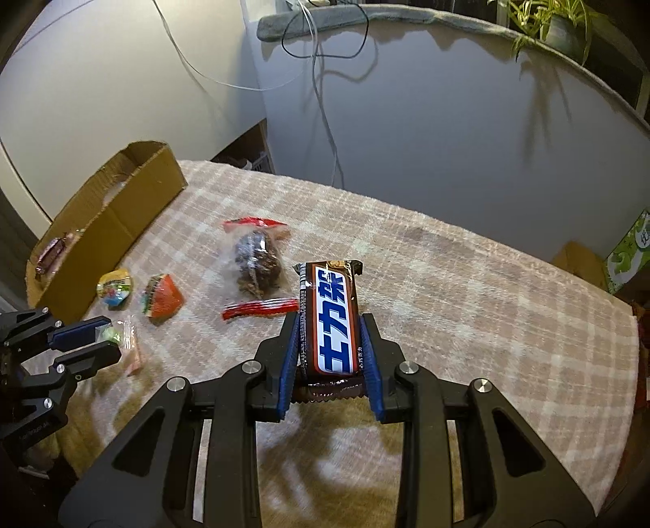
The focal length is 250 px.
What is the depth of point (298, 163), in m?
0.766
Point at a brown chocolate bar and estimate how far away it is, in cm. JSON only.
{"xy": [330, 360], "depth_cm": 9.9}
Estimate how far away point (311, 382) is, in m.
0.098
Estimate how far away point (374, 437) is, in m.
0.117
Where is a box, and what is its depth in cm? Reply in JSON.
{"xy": [147, 165], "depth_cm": 20.8}
